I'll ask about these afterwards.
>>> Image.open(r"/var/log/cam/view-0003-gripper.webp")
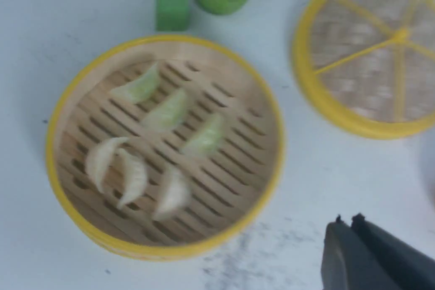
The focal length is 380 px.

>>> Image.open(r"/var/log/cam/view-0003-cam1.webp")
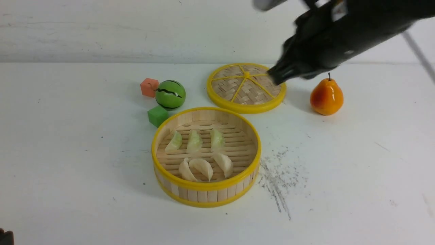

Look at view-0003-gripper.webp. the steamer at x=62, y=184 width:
0.230m
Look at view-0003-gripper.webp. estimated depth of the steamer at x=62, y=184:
0.368m
